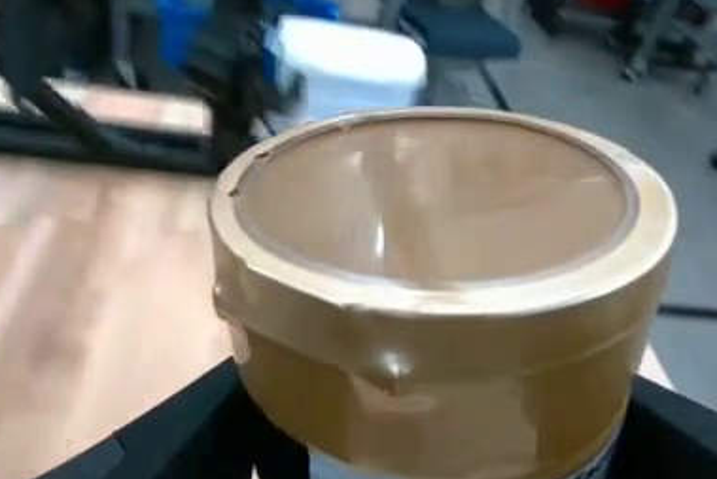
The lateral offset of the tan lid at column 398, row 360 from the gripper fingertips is 0.8 centimeters to the left.
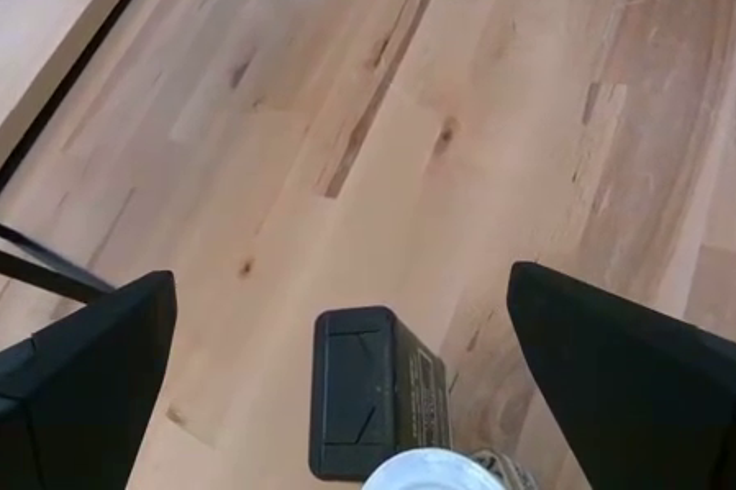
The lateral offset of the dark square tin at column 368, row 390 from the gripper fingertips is 1.6 centimeters to the right.
